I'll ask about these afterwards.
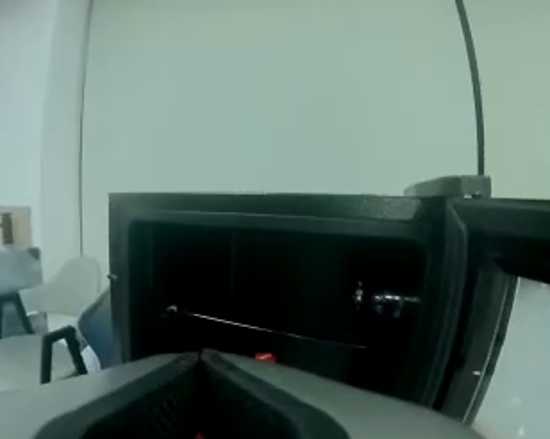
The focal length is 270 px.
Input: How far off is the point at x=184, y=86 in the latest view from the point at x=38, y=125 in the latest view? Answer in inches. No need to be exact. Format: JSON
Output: {"estimate_in": 30}
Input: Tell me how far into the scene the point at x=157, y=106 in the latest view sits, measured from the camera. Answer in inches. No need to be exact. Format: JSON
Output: {"estimate_in": 40}
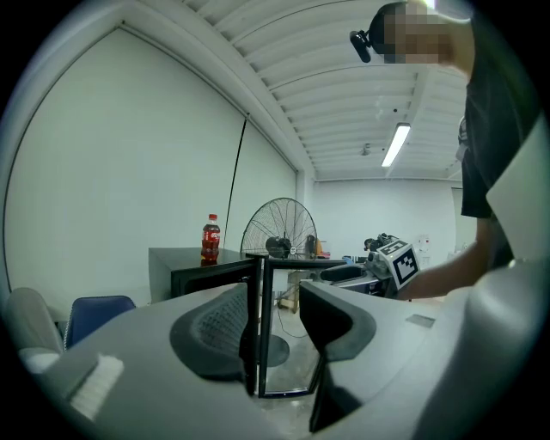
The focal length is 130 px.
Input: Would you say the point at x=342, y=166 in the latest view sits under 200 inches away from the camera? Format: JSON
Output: {"estimate": true}
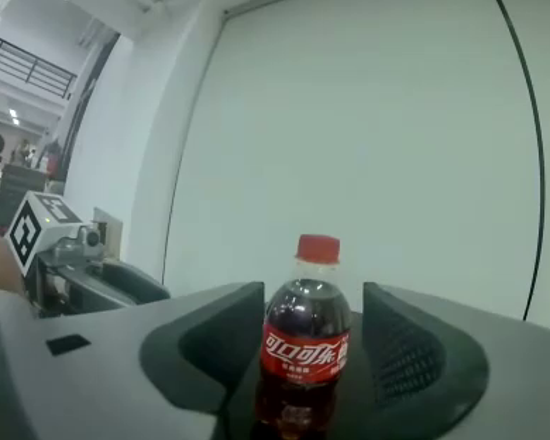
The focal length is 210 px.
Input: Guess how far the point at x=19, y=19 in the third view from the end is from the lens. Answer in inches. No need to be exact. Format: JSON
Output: {"estimate_in": 38}
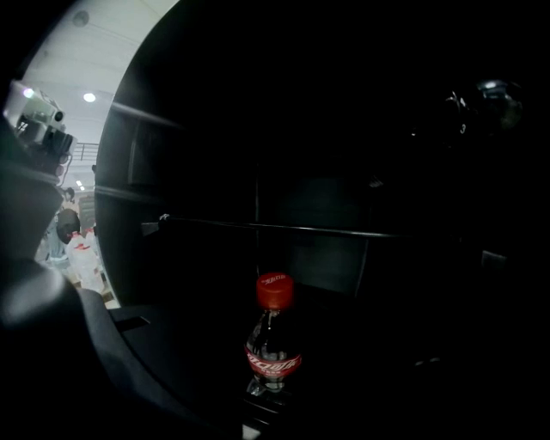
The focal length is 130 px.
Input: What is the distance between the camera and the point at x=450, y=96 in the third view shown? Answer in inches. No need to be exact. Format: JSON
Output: {"estimate_in": 20}
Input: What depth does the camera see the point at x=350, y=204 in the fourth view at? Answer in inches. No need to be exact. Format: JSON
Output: {"estimate_in": 10}
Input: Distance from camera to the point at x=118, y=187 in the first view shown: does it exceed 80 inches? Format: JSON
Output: {"estimate": false}
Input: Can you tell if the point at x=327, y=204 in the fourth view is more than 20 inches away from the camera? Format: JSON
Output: {"estimate": false}
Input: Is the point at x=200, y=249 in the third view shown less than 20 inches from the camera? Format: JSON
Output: {"estimate": false}
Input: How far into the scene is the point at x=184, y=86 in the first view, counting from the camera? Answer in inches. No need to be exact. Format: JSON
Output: {"estimate_in": 38}
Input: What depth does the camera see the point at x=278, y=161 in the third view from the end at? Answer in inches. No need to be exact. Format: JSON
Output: {"estimate_in": 82}
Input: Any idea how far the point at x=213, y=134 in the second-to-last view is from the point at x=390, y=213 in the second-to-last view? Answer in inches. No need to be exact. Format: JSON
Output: {"estimate_in": 37}
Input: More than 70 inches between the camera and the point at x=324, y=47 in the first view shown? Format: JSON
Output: {"estimate": false}
